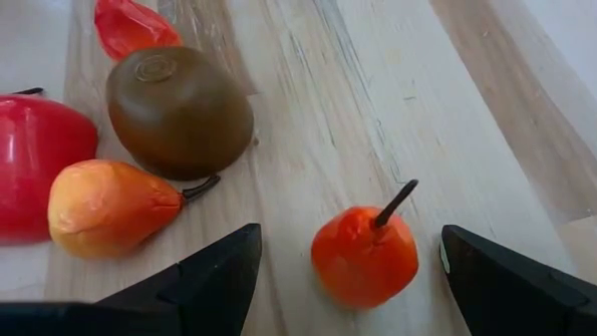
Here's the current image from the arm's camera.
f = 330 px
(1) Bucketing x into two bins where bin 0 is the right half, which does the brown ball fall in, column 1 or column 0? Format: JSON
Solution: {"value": "column 1"}
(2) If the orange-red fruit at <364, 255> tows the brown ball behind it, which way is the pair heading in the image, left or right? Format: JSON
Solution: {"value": "right"}
